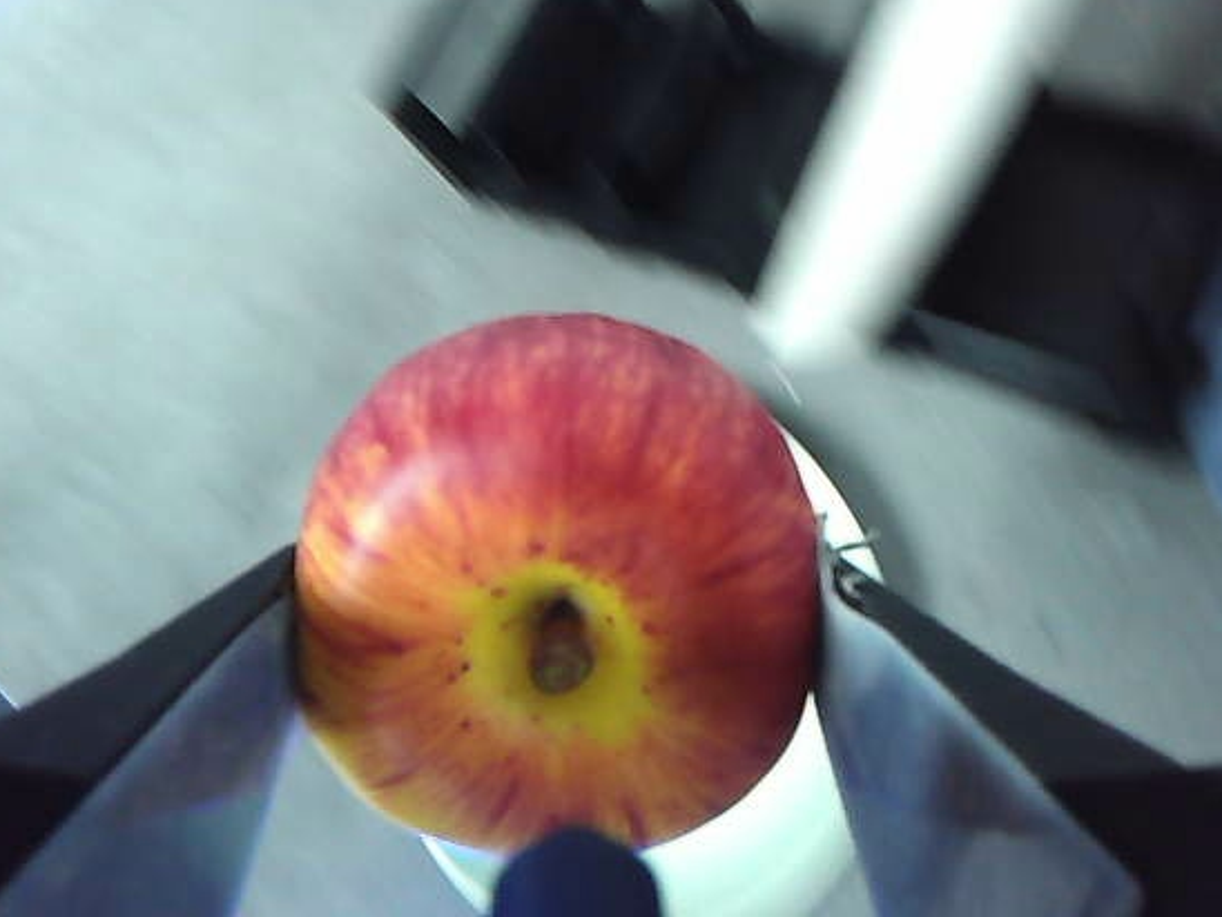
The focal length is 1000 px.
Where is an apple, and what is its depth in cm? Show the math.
Position in the image: (556, 547)
Edge pixels: (297, 589), (814, 573)
Span in the image = √((814 − 297)² + (589 − 573)²) = 517 px
Physical span ≈ 6.0 cm
Depth = focal length × physical span ÷ span in the image = 1000 × 6.0 ÷ 517 = 11.6 cm
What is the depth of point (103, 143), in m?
0.629
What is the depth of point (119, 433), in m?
0.538
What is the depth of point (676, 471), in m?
0.109
